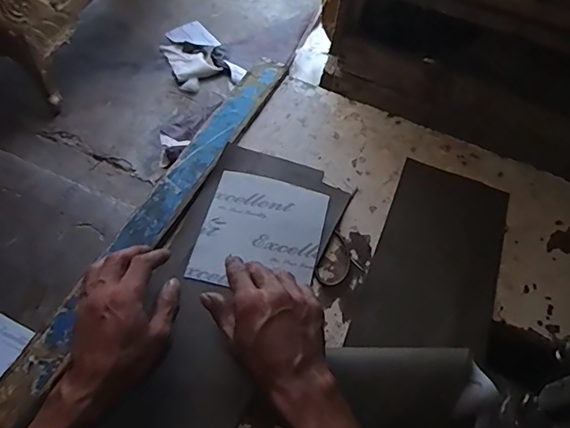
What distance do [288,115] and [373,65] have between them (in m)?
0.16

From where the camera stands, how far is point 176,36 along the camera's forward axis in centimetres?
191.3

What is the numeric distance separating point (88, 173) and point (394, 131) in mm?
1213

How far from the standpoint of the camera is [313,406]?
38.8 centimetres

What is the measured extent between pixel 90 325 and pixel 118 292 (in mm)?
36

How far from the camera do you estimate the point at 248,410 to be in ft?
1.54

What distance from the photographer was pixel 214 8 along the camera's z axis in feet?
6.83

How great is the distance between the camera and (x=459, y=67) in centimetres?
72.6

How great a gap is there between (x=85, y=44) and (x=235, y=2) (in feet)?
2.21

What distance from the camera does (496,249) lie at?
0.58 m

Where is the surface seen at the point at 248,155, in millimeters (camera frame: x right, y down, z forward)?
(-49, -78, 643)

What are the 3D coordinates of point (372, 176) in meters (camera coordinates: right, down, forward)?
(0.117, -0.050, 0.636)

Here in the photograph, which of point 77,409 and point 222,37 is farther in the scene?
point 222,37

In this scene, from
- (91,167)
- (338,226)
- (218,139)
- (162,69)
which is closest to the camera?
(338,226)

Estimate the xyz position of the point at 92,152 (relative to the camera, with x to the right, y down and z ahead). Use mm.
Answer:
(-651, -208, 1625)

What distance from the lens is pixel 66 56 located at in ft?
5.88

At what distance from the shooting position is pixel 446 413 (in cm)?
45.9

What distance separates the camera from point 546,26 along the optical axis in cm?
58.0

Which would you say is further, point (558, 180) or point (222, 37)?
point (222, 37)

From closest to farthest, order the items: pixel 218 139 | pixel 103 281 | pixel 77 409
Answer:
pixel 77 409 → pixel 103 281 → pixel 218 139

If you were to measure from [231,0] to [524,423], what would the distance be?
2.07 metres

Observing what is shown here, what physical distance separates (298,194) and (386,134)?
0.543 ft

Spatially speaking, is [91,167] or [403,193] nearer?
[403,193]
